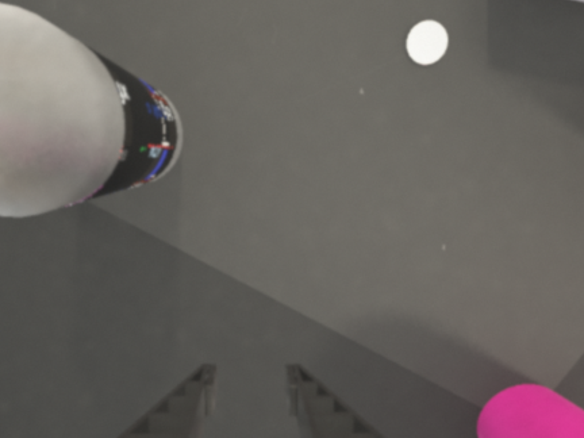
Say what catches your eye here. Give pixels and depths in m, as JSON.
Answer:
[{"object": "coin", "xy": [426, 42], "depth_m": 0.217}]

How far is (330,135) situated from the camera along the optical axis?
0.731ft

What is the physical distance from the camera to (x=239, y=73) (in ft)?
0.693

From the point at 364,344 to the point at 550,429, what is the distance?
0.108 m

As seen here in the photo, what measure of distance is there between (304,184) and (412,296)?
10.2cm

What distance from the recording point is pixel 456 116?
228 millimetres

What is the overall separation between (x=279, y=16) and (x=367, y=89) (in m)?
0.064

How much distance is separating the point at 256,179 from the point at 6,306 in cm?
18.4

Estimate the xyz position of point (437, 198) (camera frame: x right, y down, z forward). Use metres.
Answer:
(0.087, -0.013, 0.236)

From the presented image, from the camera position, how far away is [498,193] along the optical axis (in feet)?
0.786

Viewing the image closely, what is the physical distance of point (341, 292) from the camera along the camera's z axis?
0.241 metres

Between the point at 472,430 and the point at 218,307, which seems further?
the point at 472,430

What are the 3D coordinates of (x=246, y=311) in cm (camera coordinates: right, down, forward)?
(-3.0, 6.1, 23.8)

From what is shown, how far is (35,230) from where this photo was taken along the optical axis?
0.215 m

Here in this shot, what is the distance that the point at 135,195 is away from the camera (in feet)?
0.713

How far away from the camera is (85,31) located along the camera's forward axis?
0.651 ft
